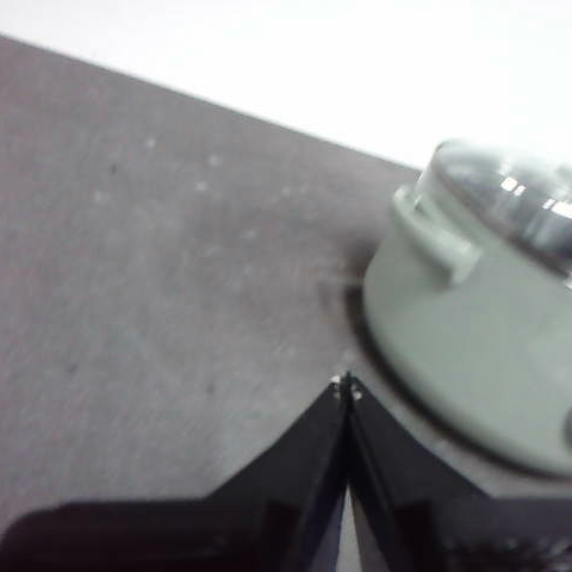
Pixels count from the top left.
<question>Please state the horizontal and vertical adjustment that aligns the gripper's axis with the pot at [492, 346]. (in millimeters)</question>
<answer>right by 86 mm; down by 73 mm</answer>
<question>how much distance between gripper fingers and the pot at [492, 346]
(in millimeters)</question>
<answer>205 mm</answer>
